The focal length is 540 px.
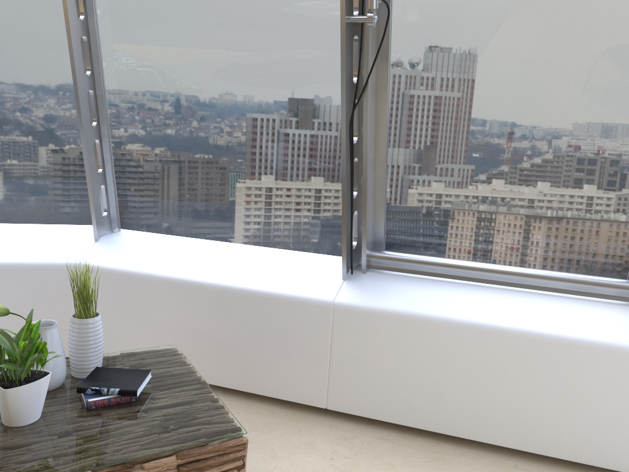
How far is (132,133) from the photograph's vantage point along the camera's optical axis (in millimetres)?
3320

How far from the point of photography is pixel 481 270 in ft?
9.17

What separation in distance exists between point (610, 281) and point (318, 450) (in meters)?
1.61

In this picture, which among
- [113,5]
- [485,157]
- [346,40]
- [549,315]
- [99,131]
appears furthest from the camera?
[99,131]

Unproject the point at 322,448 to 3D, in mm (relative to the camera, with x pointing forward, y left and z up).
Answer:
(2552, -39, -997)

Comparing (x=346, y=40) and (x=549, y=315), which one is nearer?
(x=346, y=40)

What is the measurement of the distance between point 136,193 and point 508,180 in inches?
88.9

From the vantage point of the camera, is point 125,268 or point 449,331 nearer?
point 449,331

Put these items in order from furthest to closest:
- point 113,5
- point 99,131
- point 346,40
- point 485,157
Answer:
point 99,131, point 113,5, point 485,157, point 346,40

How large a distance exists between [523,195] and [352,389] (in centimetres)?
130

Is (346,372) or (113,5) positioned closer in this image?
(346,372)

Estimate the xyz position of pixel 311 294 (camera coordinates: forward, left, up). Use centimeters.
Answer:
(279, 2, -30)

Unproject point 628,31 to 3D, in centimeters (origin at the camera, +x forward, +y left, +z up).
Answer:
(231, -133, 87)

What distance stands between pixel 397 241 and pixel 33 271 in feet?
6.85

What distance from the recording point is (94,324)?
7.13ft

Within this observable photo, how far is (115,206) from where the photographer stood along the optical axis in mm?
3584

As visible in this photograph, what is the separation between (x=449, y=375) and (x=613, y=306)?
849 mm

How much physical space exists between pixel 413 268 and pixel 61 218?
2315mm

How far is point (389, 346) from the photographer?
2.67 meters

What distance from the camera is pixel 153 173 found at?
340 centimetres

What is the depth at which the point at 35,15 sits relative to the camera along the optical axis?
3.03 m

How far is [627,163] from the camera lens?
99.4 inches

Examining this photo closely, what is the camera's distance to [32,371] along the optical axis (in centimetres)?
190
